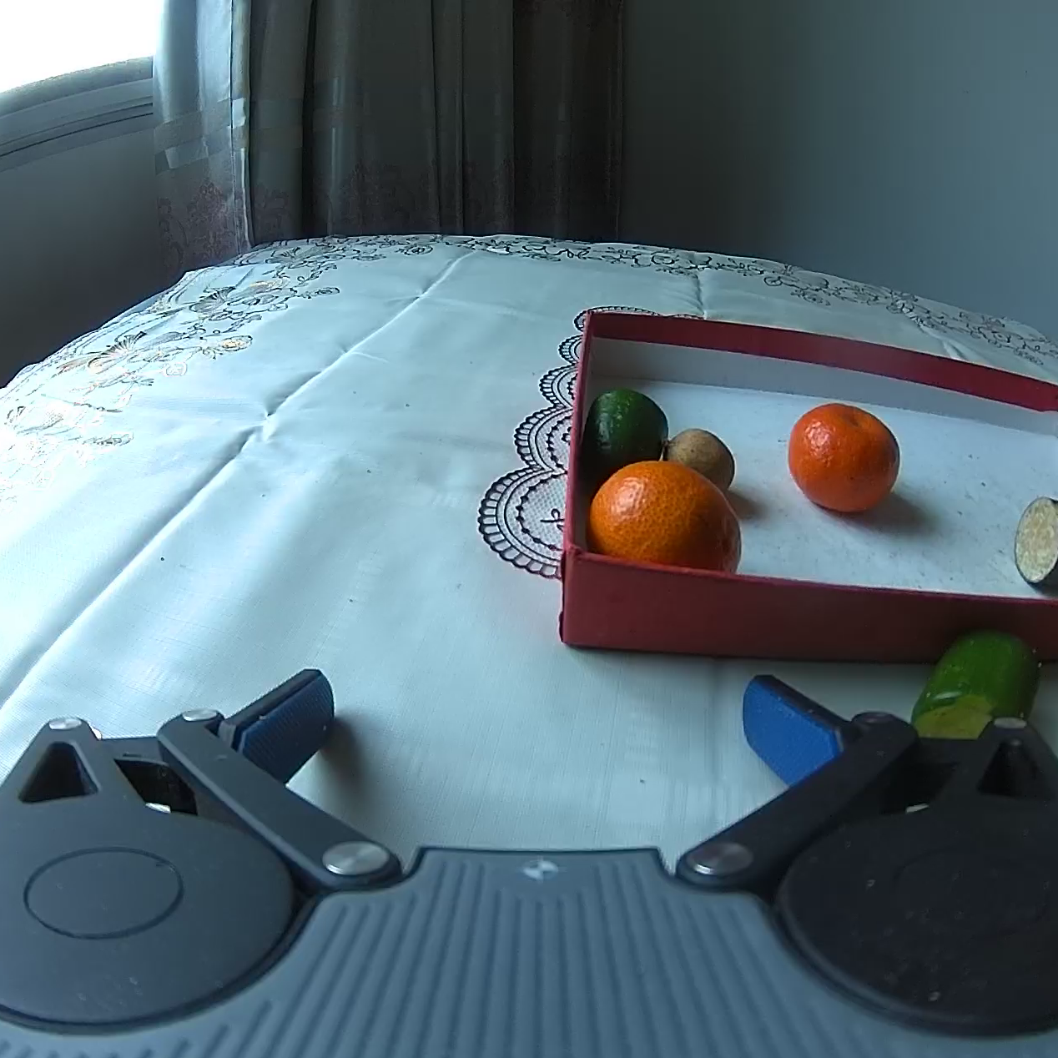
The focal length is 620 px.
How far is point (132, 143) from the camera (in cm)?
55.2
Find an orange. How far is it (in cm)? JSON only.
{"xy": [661, 514], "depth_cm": 15.3}
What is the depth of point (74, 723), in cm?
8.1
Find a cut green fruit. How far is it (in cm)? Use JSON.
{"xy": [984, 679], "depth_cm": 12.1}
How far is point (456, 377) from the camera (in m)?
0.303
